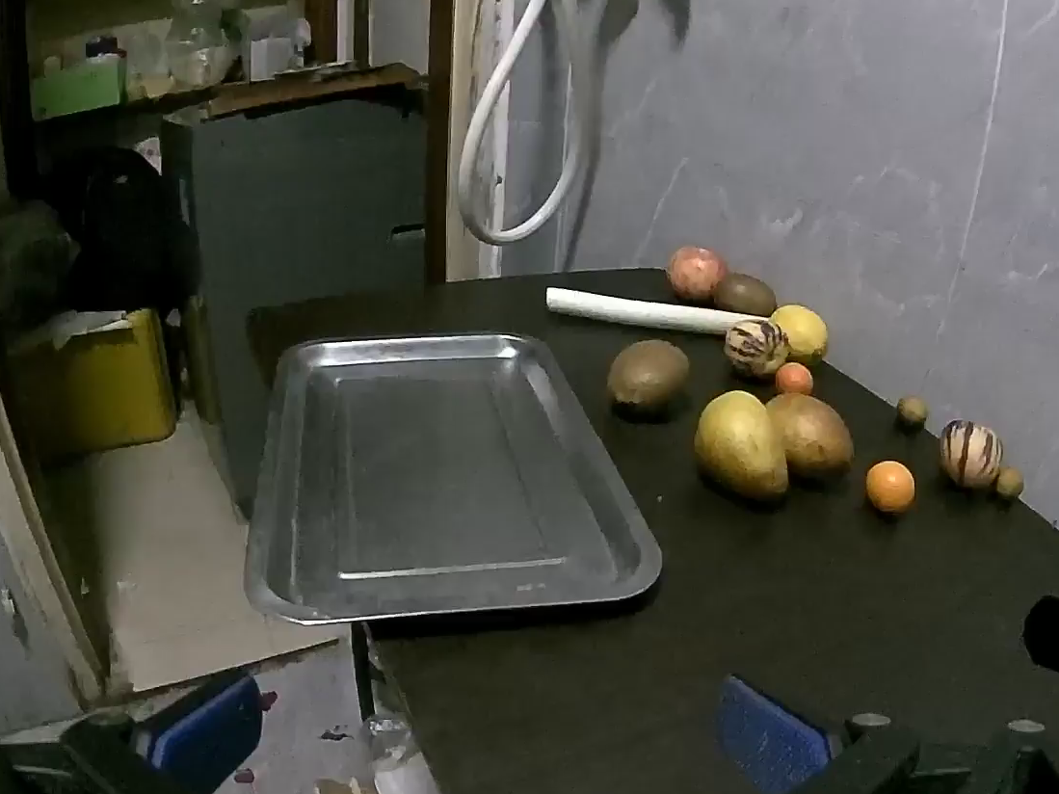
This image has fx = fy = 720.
### Does moving the lemon to the image centre require decreasing its x-coordinate?
[1] no [2] yes
2

### If a printer prints this photo starting from its bottom edge, which of the brown mango at (811, 436) or the apple gets printed first?
[1] the brown mango [2] the apple
1

### To protect a centred gripper from the yellow bin at (98, 385), on which side should a bumper pad go, left or right?
[1] left [2] right
1

